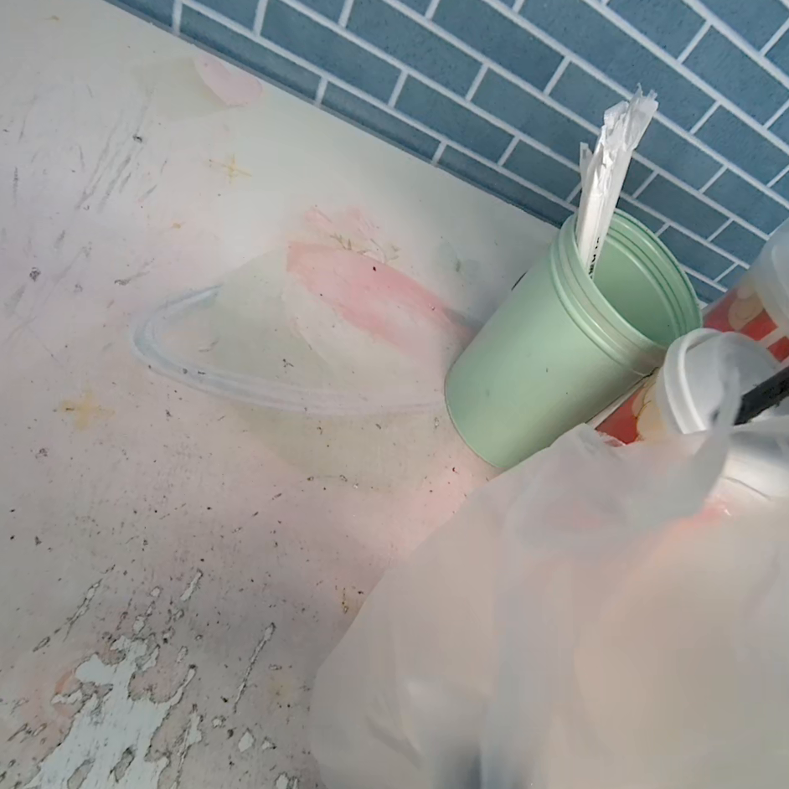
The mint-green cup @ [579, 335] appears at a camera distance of 32.3 centimeters.
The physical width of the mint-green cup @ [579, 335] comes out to 9.0 centimeters.
